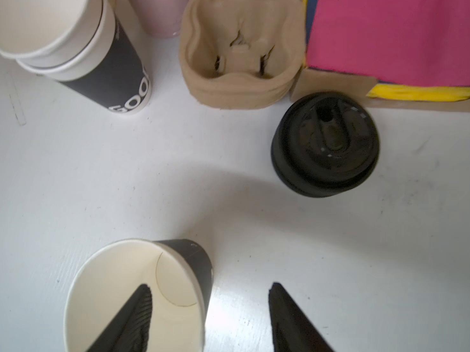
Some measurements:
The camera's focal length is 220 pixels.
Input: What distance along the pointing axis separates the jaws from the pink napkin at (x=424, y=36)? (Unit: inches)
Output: Roughly 5.7 in ahead of the tips.
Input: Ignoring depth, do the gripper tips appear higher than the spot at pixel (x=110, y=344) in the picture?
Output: Yes.
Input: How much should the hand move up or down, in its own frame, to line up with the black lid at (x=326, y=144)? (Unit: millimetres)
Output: The gripper should go 26 mm up.
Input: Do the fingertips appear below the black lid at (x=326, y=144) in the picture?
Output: Yes.
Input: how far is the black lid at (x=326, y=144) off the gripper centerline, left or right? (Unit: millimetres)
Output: 105 mm to the right, roughly.
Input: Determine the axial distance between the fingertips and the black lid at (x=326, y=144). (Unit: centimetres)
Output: Close to 12.1 cm.
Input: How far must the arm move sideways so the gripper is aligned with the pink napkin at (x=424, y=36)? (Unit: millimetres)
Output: Looks like 178 mm to the right.
